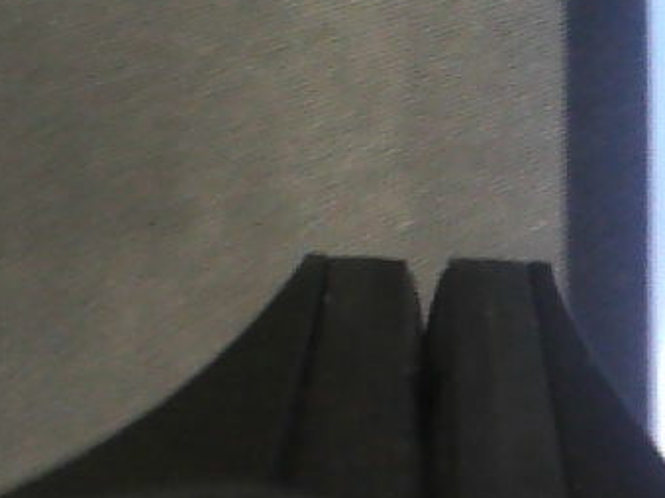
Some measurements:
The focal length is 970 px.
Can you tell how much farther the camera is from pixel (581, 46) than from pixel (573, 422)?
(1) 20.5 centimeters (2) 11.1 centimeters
1
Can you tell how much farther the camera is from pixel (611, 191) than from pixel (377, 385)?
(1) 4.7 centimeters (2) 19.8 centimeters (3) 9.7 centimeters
2
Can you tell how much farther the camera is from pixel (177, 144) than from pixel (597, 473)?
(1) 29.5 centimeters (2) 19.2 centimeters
2
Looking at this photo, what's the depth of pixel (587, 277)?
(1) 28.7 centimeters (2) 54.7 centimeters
1
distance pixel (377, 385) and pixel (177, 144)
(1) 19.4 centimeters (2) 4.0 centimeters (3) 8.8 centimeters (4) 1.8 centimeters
1
